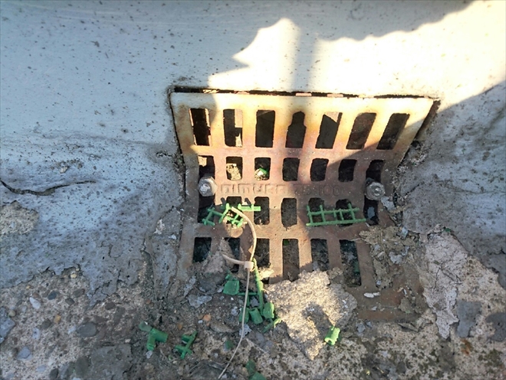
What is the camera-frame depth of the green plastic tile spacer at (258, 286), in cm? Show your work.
Opposite edges: (255, 259), (261, 308)
Physical size across the line of sight ≈ 3.4 cm
Size in pixels = √((261 - 255)² + (308 - 259)²) = 49 px
Focal length ≈ 360 px
Depth = focal length × physical size / size in pixels = 360 × 3.4 / 49 = 25.0 cm
